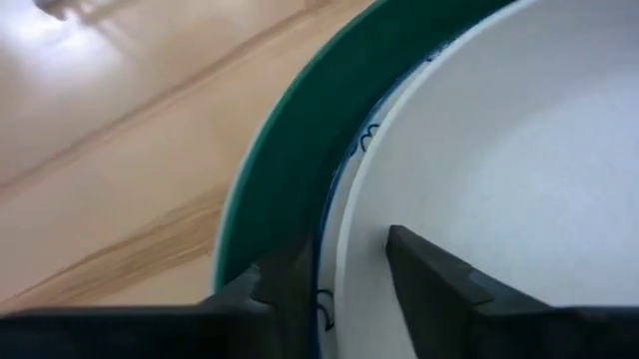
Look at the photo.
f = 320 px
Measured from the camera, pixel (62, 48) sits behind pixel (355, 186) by 8.0 cm.
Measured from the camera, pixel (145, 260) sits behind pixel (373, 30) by 3.2 cm.
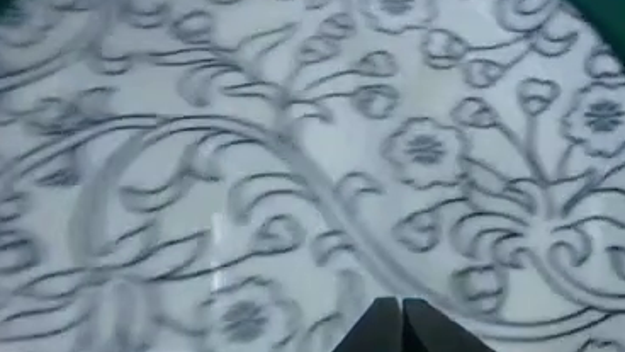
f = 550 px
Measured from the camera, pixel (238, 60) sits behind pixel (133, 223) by 3.1 cm.
